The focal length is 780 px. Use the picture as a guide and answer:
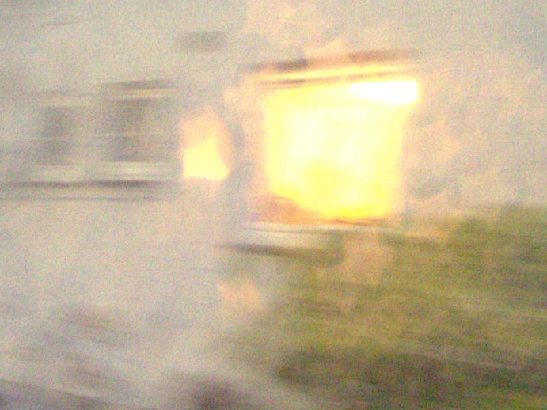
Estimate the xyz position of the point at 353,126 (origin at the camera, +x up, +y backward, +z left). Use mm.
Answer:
(528, -5777, -540)

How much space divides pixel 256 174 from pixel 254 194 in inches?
5.8

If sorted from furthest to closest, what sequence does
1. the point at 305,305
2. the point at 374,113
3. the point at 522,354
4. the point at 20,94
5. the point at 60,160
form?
the point at 20,94, the point at 60,160, the point at 374,113, the point at 305,305, the point at 522,354

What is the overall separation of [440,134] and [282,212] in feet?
3.98

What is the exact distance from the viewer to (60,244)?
21.8 feet

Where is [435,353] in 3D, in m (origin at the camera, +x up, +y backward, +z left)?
(-0.56, -3.14, -0.62)

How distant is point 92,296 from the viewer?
637cm

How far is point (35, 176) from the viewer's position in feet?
22.3

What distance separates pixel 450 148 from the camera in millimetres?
5283

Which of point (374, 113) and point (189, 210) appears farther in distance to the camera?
point (189, 210)

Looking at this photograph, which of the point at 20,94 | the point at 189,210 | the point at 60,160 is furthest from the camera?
the point at 20,94

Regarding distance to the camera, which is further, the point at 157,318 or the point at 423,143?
the point at 157,318

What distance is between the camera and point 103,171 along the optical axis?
257 inches

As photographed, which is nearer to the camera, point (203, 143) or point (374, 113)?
point (374, 113)

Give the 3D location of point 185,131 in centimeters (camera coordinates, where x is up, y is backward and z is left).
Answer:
(56, -621, 70)

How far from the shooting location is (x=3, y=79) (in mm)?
7227

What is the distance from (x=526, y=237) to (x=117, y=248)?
375cm

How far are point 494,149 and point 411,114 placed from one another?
585 mm

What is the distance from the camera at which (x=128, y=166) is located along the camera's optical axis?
6.51 metres

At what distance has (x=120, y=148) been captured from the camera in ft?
21.7

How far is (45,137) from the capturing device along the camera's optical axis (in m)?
7.01

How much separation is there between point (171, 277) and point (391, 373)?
297cm

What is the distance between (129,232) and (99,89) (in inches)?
49.0
